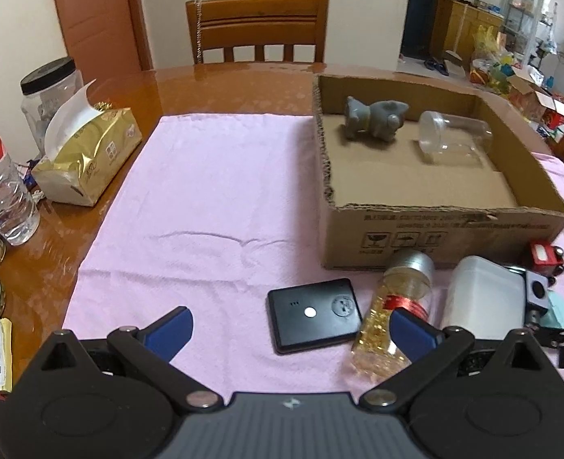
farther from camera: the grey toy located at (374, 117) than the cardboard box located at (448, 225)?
yes

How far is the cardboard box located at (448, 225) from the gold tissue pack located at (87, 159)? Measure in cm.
about 35.8 centimetres

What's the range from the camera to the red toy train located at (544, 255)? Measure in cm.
about 19.7 centimetres

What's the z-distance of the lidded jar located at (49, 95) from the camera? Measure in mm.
about 288 millimetres

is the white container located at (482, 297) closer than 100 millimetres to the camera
no

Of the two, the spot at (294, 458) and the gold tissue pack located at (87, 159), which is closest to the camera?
the spot at (294, 458)

